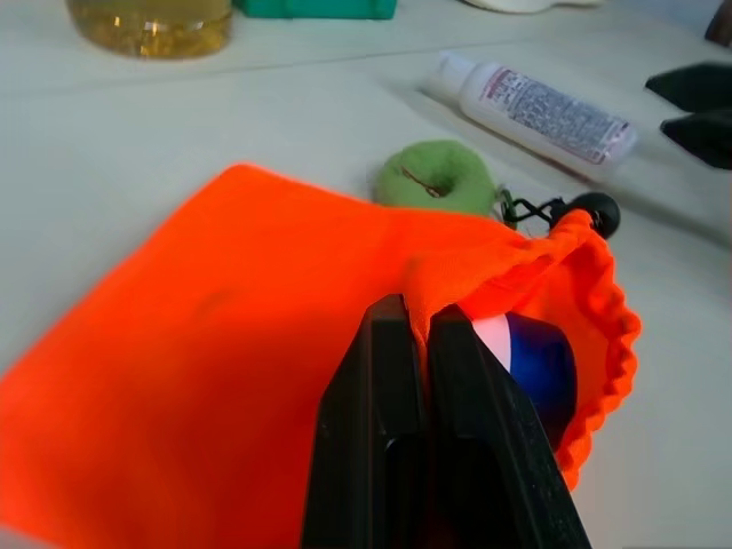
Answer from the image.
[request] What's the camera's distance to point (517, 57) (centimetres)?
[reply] It's about 40.9 cm away.
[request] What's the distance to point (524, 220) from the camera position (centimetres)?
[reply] That's 23.2 cm.
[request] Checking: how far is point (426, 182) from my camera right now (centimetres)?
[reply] 22.3 cm or so.
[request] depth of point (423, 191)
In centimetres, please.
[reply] The camera is 21.3 cm from point (423, 191).
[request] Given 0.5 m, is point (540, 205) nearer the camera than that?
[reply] Yes.
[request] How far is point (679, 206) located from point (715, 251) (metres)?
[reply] Best guess: 0.039 m.
